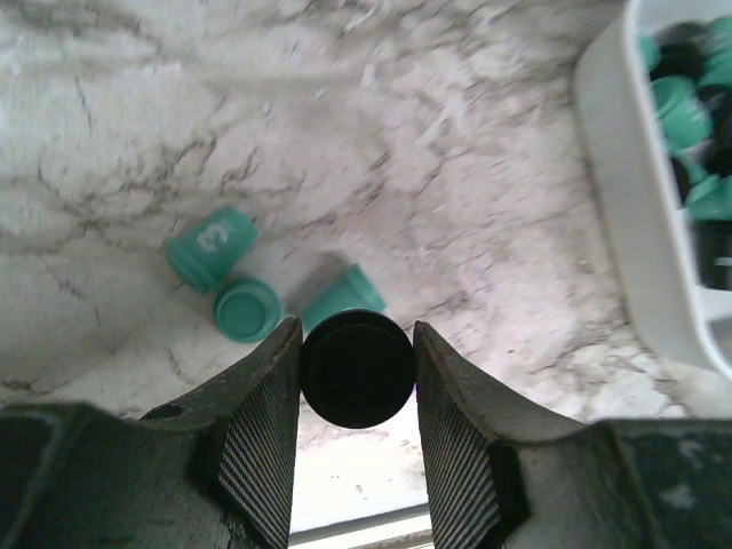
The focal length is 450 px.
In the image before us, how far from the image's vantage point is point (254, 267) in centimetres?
25.6

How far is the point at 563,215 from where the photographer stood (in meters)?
0.292

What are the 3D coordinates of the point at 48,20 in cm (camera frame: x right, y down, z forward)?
(-17.5, -14.2, 24.5)

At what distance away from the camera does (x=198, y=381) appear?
0.247 metres

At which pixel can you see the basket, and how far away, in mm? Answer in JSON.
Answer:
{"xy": [618, 206], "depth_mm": 276}

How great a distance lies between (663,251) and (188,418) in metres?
0.261

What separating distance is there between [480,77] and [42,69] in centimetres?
25.6

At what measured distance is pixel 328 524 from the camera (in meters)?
0.255

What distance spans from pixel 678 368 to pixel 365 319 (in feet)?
0.888

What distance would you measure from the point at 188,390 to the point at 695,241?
33.8 centimetres

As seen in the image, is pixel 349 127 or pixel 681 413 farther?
pixel 681 413

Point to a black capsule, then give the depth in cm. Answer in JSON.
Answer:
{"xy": [357, 368], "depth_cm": 13.9}

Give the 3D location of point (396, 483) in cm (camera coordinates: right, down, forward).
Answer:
(1.8, 12.2, 26.3)

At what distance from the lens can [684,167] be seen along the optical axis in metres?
0.263

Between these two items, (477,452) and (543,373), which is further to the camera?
(543,373)

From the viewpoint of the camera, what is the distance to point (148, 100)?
0.252 metres

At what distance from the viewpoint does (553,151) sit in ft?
0.964

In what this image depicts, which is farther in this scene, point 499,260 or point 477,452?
point 499,260

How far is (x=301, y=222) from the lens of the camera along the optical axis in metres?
0.263
